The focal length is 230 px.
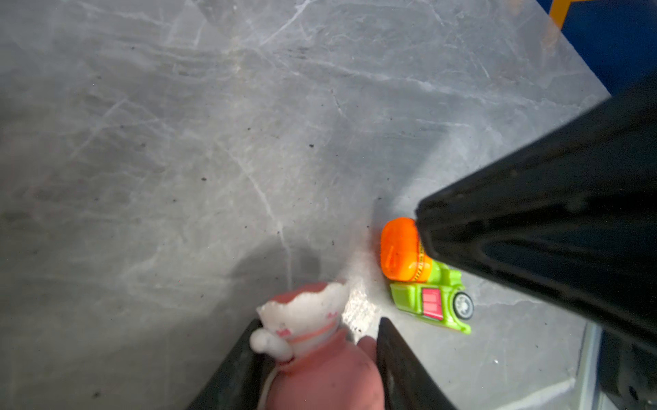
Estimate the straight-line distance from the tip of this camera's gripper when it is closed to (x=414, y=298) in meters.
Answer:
0.047

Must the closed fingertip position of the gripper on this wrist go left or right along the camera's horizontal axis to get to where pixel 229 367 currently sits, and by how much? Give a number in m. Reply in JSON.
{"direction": "left", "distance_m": 0.026}

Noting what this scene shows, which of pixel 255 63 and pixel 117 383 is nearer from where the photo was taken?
pixel 117 383

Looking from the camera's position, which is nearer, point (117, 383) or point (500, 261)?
point (500, 261)

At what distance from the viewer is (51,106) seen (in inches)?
3.71

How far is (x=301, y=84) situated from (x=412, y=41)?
0.366ft

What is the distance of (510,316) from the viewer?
5.93 inches

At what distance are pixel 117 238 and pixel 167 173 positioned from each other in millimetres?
31

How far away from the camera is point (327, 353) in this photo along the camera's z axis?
7.8 centimetres

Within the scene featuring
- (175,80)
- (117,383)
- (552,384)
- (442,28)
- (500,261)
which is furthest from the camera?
(442,28)

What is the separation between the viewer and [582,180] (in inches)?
1.56

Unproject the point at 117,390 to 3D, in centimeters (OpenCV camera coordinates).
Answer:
(-7.2, 6.3, 8.1)

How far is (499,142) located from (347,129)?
141mm

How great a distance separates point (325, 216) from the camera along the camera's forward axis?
12.4cm

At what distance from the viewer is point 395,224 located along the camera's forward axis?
0.388 ft

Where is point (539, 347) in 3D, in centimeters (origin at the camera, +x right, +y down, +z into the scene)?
(14.5, 9.1, 15.3)

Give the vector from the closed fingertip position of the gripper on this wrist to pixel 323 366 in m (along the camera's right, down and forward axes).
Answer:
(0.002, -0.001, -0.019)

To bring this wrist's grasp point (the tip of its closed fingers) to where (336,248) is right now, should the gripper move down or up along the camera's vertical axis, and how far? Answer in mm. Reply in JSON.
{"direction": "up", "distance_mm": 27}

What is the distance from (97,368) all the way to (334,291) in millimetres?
87

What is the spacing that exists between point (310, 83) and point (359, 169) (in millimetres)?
57

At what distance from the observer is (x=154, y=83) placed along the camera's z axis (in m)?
0.110

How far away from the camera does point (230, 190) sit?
0.362ft

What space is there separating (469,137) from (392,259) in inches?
5.07

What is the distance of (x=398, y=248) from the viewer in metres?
0.110

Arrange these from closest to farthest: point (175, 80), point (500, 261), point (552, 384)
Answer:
1. point (500, 261)
2. point (175, 80)
3. point (552, 384)

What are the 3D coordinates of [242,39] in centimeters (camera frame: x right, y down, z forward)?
(-4.4, -8.6, 13.2)

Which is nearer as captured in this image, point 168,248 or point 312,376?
point 312,376
